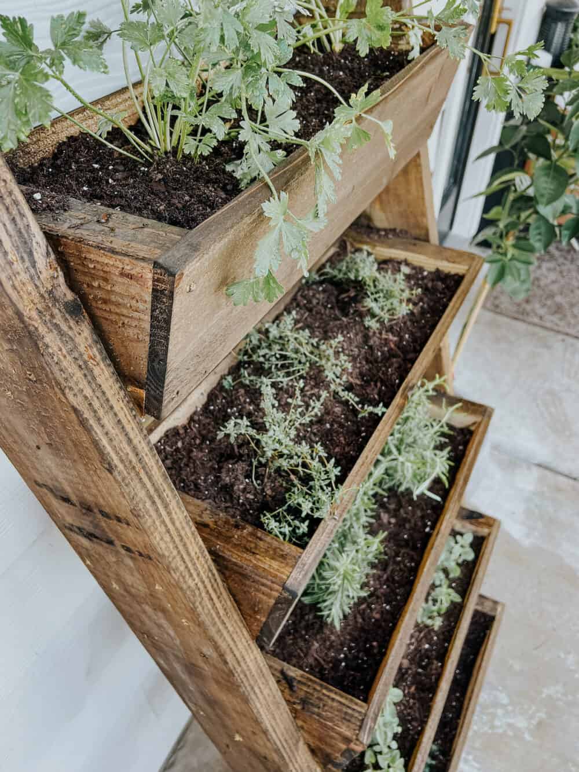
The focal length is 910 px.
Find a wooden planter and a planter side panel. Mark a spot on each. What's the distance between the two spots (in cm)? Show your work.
Wooden planter: at (199, 263), depth ≈ 110.9 cm
Planter side panel: at (247, 227), depth ≈ 118.6 cm
Gap across the image ≈ 7.9 cm
Depth gap = 118.6 − 110.9 = 7.7 cm
Total distance = √(gap across the image² + depth gap²) = √(7.9² + 7.7²) = 11.0 cm
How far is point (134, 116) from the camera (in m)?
1.440
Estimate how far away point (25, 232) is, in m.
1.021
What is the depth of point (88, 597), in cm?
177.5
